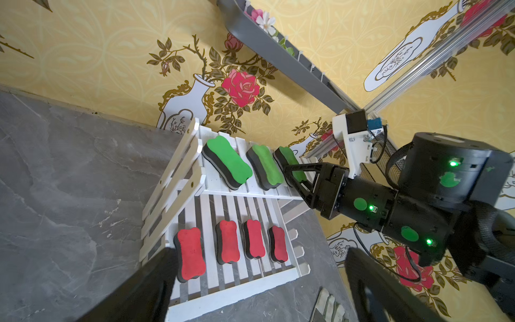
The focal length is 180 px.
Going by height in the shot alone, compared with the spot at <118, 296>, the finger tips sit higher.
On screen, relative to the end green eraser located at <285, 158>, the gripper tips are lower.
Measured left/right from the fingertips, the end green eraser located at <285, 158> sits 2 inches to the right.
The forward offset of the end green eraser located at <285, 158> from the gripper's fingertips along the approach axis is 9 inches.
